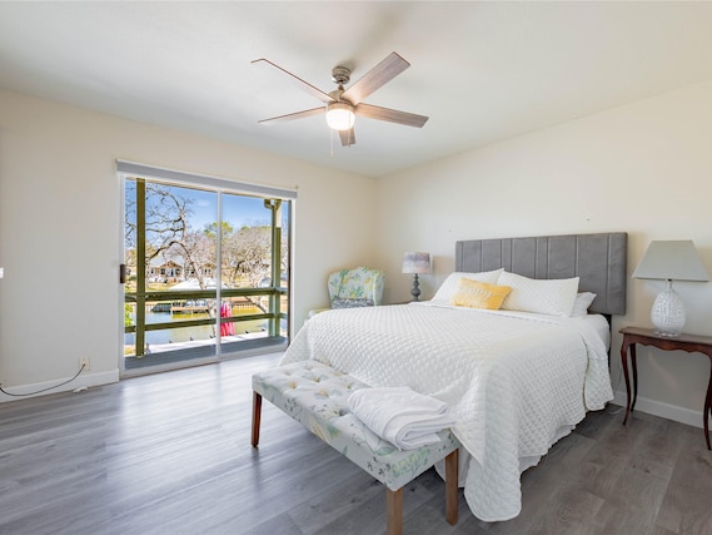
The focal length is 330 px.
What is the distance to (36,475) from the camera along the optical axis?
184 cm

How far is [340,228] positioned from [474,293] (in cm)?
243

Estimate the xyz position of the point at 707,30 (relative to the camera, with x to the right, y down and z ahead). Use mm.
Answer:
(2010, -1351, 1820)

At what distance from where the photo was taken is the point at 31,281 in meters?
2.90

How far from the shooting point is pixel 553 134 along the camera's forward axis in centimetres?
313

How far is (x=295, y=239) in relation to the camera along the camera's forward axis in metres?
4.47

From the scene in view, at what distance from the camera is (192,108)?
299 centimetres

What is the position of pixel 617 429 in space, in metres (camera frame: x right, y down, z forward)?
(1.87, 1.15, 2.30)

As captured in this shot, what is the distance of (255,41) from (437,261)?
3079 mm

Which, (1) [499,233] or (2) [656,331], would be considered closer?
(2) [656,331]

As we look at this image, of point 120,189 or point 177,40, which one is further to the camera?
point 120,189

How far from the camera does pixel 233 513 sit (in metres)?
1.55

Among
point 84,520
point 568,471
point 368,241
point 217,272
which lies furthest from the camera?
point 368,241

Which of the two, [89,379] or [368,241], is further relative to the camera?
[368,241]

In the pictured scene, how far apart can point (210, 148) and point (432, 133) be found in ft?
8.00

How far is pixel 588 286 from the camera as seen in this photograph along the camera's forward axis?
2.81 meters

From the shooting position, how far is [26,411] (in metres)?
2.60

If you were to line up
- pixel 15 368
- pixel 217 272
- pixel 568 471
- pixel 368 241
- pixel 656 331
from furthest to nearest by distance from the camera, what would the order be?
pixel 368 241
pixel 217 272
pixel 15 368
pixel 656 331
pixel 568 471

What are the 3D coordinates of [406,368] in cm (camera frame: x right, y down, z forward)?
(28, 56, 183)

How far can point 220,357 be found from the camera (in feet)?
13.0

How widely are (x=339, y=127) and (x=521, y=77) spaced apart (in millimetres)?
1352

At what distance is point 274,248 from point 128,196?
1.85 metres

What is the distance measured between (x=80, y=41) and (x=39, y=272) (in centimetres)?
192
